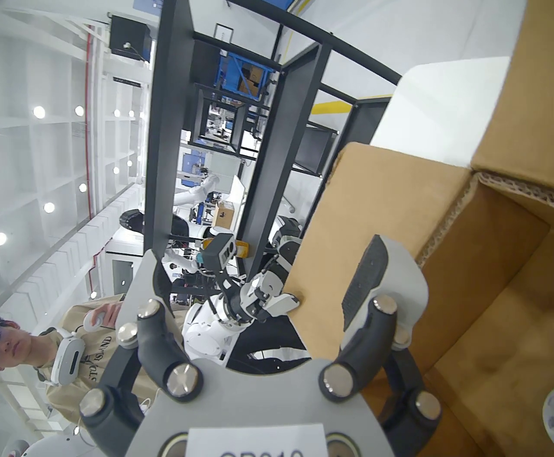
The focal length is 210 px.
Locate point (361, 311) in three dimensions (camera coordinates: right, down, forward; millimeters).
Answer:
(31, 31, 76)

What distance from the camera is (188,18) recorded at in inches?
19.52

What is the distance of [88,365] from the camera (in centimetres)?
70.0

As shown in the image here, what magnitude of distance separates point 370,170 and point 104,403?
208mm

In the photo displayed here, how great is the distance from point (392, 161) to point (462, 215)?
61mm

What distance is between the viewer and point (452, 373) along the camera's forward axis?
235 millimetres

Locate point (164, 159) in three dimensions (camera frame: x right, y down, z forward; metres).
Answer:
(-0.309, -0.188, 0.565)

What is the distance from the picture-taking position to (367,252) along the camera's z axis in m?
0.10

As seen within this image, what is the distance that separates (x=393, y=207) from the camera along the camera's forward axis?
6.38 inches

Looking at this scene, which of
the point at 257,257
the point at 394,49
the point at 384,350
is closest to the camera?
the point at 384,350

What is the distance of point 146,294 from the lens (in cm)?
8.5

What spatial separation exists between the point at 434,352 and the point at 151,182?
63.2 centimetres

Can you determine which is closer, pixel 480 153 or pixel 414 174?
pixel 480 153

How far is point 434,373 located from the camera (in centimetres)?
25.1

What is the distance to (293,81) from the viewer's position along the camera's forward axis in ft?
2.06

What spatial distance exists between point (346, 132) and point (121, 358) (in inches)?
39.88

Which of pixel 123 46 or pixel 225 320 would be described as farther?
pixel 123 46

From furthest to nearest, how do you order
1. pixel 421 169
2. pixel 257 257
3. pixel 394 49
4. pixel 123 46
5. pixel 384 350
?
pixel 123 46
pixel 394 49
pixel 257 257
pixel 421 169
pixel 384 350

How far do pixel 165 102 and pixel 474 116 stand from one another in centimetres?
58.7

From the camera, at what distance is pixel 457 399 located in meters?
0.22

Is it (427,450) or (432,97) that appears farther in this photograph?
(432,97)

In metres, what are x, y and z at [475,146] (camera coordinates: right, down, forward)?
(0.254, -0.105, 0.252)

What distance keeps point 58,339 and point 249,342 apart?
0.70m
